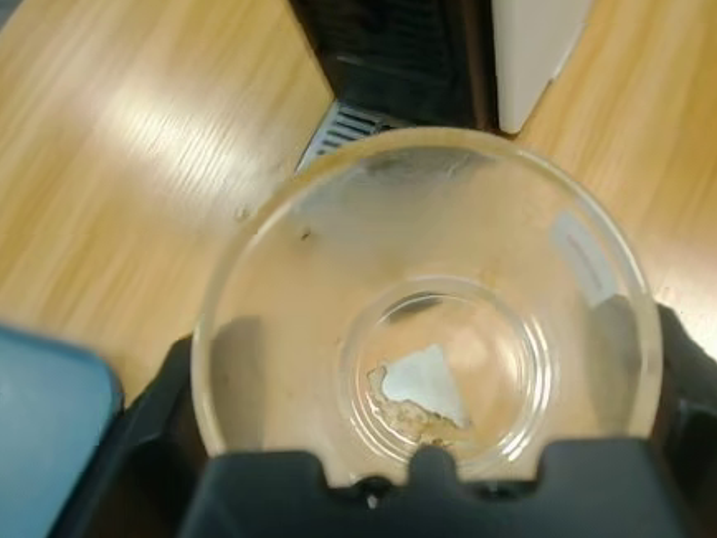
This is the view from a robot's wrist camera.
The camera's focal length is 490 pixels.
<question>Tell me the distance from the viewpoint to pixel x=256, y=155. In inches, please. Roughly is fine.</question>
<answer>Approximately 12 inches.</answer>
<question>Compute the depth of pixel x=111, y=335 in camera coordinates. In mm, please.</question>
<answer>Around 299 millimeters.</answer>
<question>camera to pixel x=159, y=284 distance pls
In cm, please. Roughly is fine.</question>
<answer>The depth is 30 centimeters.</answer>
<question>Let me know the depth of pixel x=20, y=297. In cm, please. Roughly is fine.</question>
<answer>Somewhere near 33 centimeters.</answer>
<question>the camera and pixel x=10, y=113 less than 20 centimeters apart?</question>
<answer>no</answer>
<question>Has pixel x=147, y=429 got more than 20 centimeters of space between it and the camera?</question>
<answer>no</answer>
